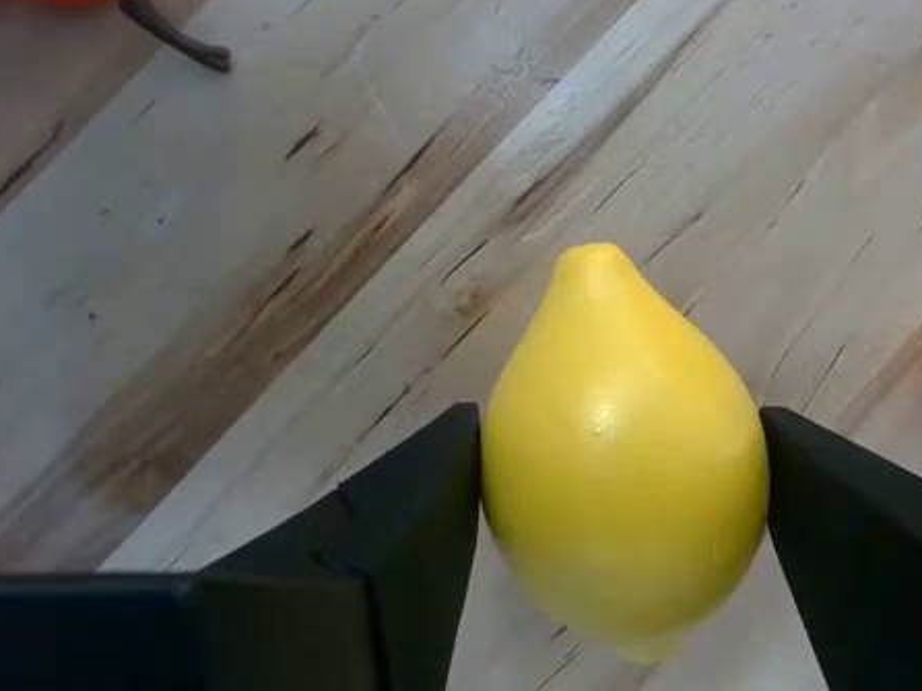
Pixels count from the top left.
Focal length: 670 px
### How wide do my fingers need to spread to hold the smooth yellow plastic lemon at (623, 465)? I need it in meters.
0.044 m

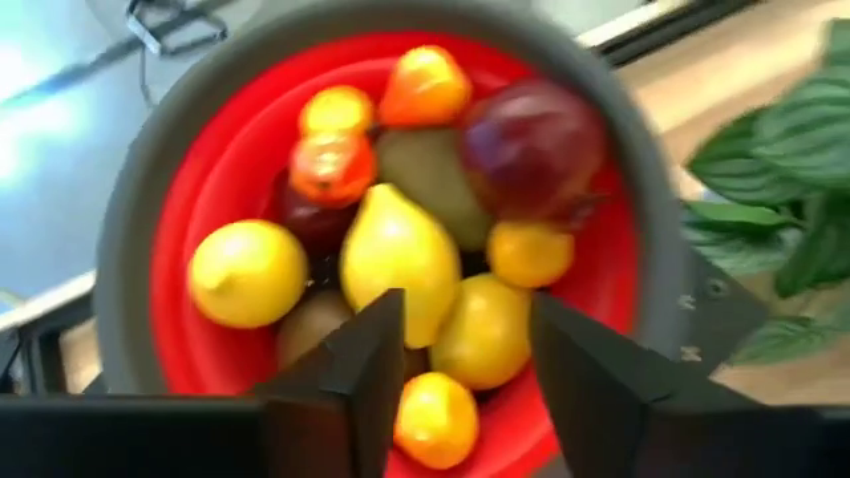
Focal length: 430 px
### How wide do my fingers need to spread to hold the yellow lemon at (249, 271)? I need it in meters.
0.043 m

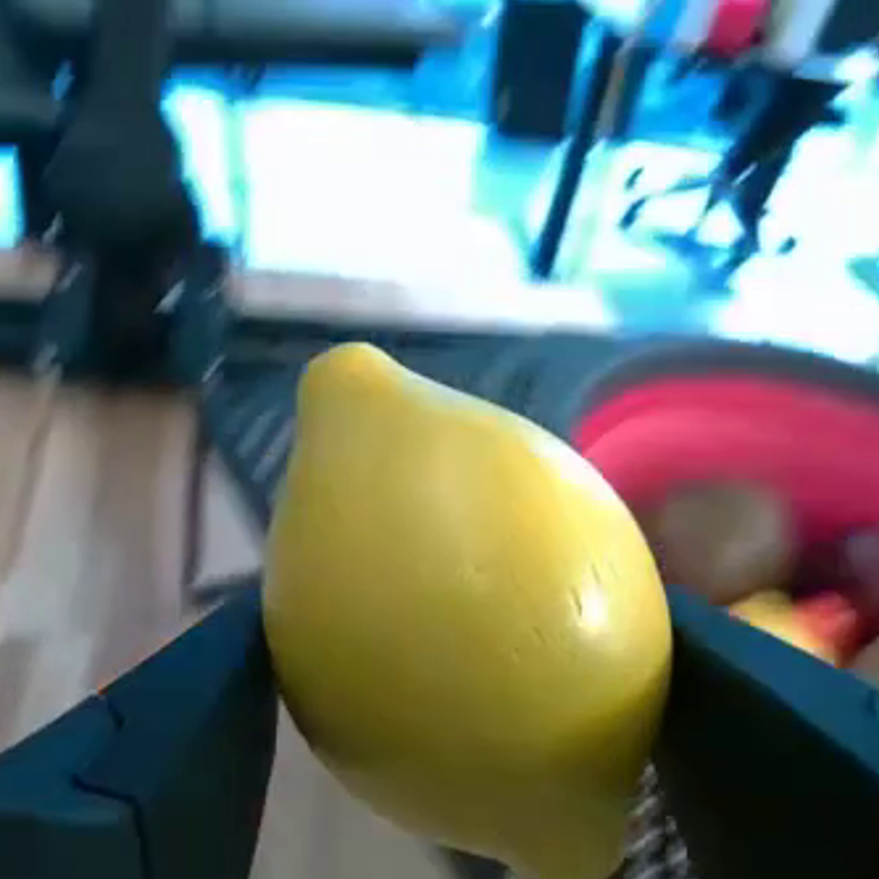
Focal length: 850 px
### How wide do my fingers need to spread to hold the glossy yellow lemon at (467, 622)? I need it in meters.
0.045 m

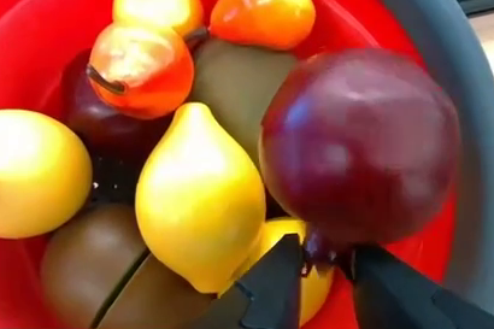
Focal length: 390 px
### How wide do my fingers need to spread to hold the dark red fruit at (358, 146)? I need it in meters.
0.044 m

